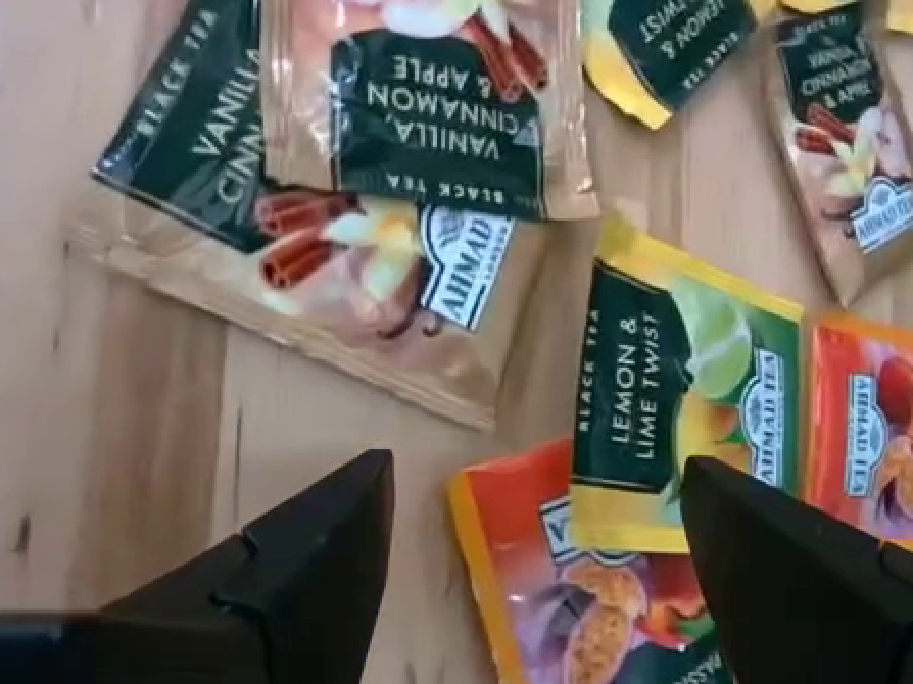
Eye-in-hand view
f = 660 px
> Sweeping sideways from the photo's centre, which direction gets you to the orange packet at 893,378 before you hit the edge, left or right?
Right
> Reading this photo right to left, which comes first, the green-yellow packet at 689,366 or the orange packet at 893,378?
The orange packet
